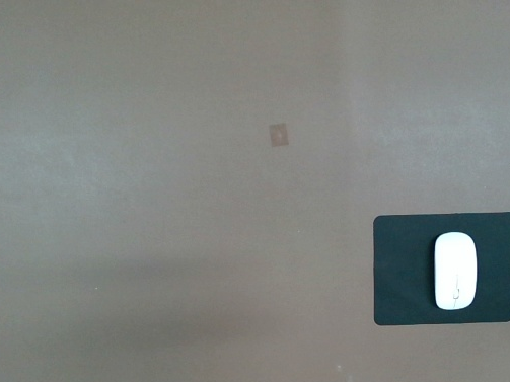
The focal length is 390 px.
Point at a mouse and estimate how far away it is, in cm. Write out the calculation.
Location: (454, 270)
Edges: (455, 232), (455, 309)
Apparent size = 309 - 232 = 77 px
True size ≈ 11.2 cm
Distance = focal length · true size / apparent size = 390 · 11.2 / 77 = 56.7 cm
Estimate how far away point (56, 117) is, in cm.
53.2
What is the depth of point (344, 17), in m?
0.511
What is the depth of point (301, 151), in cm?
53.9
